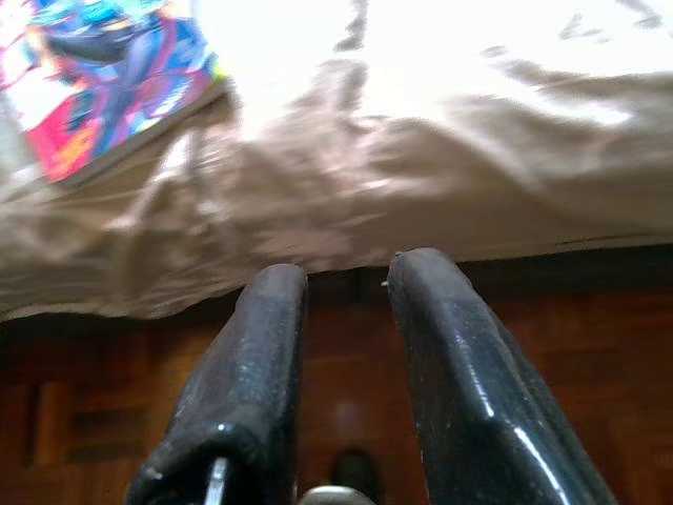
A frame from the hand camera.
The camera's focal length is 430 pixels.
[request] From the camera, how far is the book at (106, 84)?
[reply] About 35.7 cm.
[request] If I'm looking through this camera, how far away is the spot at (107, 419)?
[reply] About 88.7 cm.
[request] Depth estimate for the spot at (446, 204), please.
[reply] About 36.3 cm.
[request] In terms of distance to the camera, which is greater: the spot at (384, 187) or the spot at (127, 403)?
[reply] The spot at (127, 403).
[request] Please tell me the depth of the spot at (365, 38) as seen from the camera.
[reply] About 37.2 cm.
